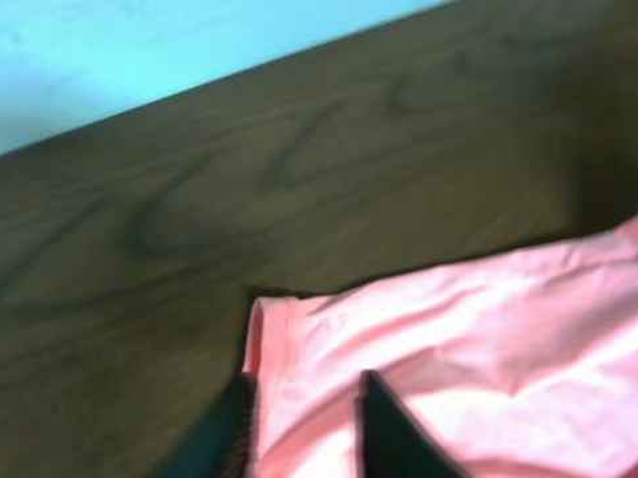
(1) how far ahead along the gripper direction is the pink fabric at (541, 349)
Measure in m. Leave out the unit.
Solution: 0.16
(2) Sideways distance, fingertips to the pink fabric, in m?
Solution: 0.16 right
